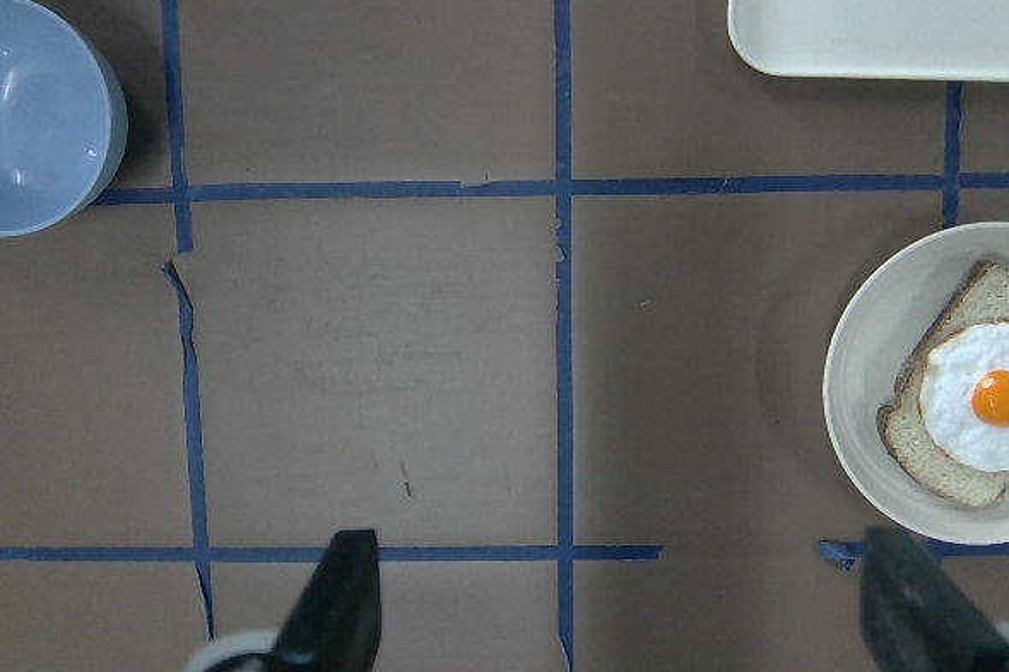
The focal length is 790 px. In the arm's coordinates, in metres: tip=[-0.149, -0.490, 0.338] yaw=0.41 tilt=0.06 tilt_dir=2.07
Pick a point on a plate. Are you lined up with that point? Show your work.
Plate: pixel (862, 365)
Going straight down, the gripper lands at: (579, 324)
Error right in the picture ~ 0.177 m
Error up in the picture ~ -0.029 m
Picture right, in the arm's axes = (cos(yaw), sin(yaw)) = (cos(0.41), sin(0.41)) = (0.917, 0.399)
Picture up, in the arm's axes = (-sin(yaw), cos(yaw)) = (-0.399, 0.917)
Move = error right * picture right + error up * picture up = 0.177 * (0.917, 0.399) + (-0.029) * (-0.399, 0.917) = (0.174, 0.044) m
New position = tip + move = (-0.149, -0.490) + (0.174, 0.044) = (0.025, -0.446) m
Distance to move = sqrt(0.174**2 + 0.044**2) = 0.179 m
Lined up (within 0.02 m)? 0.179 >= 0.02, so no
